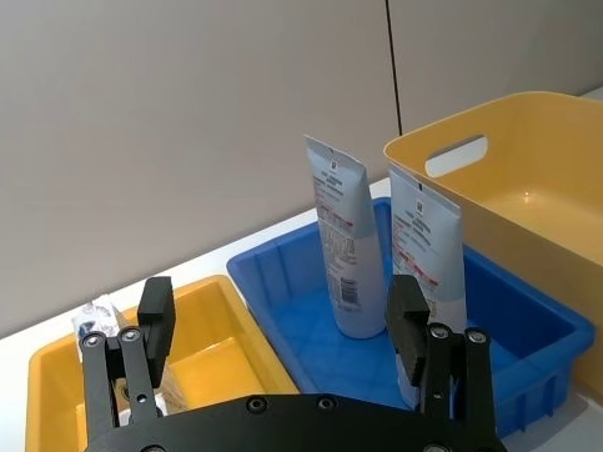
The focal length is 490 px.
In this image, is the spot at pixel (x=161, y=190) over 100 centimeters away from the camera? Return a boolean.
false
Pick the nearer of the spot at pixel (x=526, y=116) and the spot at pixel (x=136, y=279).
The spot at pixel (x=526, y=116) is closest.
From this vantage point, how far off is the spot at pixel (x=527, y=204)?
The depth is 54.1 centimeters.
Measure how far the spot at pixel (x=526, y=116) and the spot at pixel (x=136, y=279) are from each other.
47.0 centimeters or so.
